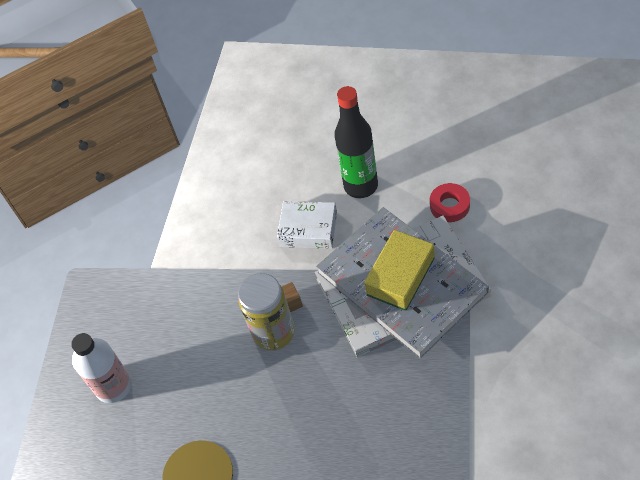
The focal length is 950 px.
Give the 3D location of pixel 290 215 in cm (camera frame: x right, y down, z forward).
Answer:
(-4.9, -4.1, 157.6)

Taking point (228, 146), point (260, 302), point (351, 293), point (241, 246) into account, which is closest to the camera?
point (260, 302)

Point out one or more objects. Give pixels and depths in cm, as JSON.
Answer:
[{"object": "jar", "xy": [266, 311], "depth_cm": 137.1}]

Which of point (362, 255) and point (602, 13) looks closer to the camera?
point (362, 255)

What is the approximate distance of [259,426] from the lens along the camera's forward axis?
1.405m

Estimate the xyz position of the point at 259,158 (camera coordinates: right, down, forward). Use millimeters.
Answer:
(-108, -145, 1690)

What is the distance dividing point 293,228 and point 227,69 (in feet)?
1.398

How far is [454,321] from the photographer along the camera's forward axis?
1425 mm

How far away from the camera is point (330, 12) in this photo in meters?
3.194

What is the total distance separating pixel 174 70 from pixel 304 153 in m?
1.577

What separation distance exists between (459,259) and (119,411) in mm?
577

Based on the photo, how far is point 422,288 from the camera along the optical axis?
1448 mm

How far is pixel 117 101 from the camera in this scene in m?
2.682

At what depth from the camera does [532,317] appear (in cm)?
144.9

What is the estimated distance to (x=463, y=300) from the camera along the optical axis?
56.22 inches

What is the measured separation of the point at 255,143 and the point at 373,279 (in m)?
0.420

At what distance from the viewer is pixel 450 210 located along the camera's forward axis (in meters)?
1.553

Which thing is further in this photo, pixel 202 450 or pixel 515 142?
pixel 515 142
